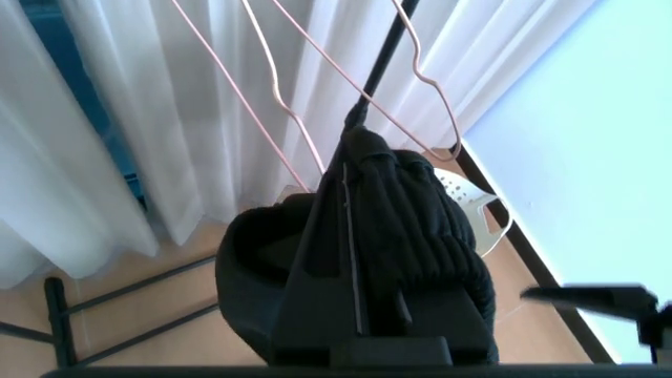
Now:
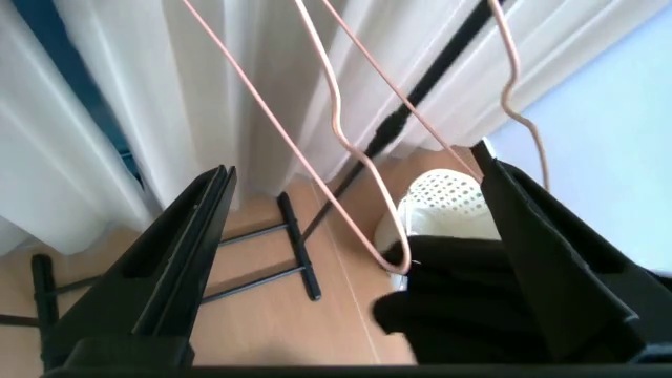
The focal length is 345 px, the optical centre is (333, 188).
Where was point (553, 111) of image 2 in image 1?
[517, 105]
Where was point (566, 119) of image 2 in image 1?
[529, 110]
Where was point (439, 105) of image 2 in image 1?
[410, 108]
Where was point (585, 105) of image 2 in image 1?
[543, 96]
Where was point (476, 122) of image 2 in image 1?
[449, 122]
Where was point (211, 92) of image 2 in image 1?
[202, 108]
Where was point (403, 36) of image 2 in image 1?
[364, 46]
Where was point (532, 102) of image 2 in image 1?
[498, 99]
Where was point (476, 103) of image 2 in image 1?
[444, 104]
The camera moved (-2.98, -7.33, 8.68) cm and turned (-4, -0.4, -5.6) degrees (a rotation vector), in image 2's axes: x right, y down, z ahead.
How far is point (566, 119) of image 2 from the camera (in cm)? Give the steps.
Same point in image 1: (529, 110)
Lens distortion: small
Corrected for the turn = (529, 110) rotated by (4, 0.4, 5.6) degrees = (543, 104)
Disparity in x = 543 - 566 = -23 px
Pixels from centre = 543 - 333 = 210 px
Depth = (focal length * move right - pixels from centre * move ahead) / disparity = (345 * (-2.98) - 210 * 8.68) / (-23) = (-1028.1 - 1822.8) / (-23) = -2850.9 / (-23) = 124.0 cm
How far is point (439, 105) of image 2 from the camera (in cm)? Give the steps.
Same point in image 1: (410, 108)
Lens distortion: small
Corrected for the turn = (410, 108) rotated by (4, 0.4, 5.6) degrees = (423, 90)
Disparity in x = 423 - 439 = -16 px
Pixels from centre = 423 - 333 = 90 px
Depth = (focal length * move right - pixels from centre * move ahead) / disparity = (345 * (-2.98) - 90 * 8.68) / (-16) = (-1028.1 - 781.2) / (-16) = -1809.3 / (-16) = 113.1 cm
